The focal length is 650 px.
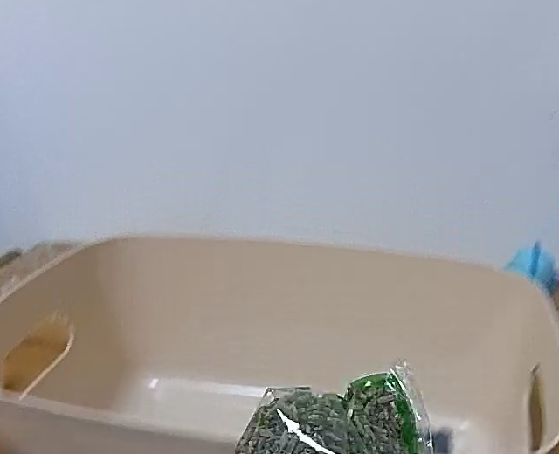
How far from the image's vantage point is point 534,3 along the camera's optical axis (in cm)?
58.3

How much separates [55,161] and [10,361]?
1.044 feet

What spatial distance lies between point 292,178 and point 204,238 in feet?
0.927

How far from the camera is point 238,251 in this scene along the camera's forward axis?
0.432 meters

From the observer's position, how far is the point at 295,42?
2.155 ft

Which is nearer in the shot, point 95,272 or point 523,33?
point 95,272

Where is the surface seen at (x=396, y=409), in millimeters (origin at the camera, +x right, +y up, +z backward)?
(26, -39, -137)

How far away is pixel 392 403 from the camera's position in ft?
0.452

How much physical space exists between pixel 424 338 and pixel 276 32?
1.258 ft

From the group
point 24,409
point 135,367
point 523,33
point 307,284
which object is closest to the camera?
point 24,409

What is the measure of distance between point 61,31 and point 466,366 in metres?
0.584

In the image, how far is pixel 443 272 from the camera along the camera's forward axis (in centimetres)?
39.6

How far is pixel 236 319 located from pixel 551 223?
1.240ft

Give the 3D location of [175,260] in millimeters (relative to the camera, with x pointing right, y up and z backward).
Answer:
(-70, -22, -443)

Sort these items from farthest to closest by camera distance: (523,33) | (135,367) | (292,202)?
1. (292,202)
2. (523,33)
3. (135,367)

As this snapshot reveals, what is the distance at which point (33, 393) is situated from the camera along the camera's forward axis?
36.7 cm

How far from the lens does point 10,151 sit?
2.553ft

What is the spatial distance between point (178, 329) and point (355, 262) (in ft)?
0.453

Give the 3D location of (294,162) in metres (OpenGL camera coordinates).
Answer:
(0.016, 0.069, -0.697)

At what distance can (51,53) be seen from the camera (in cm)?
72.4

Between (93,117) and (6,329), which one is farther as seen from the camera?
(93,117)

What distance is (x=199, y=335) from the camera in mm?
456

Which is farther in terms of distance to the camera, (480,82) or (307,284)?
(480,82)
